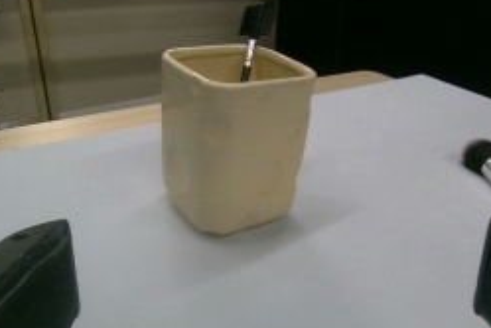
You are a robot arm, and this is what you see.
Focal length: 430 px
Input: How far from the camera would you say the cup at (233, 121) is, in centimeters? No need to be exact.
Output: 24
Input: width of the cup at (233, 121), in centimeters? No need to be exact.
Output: 10
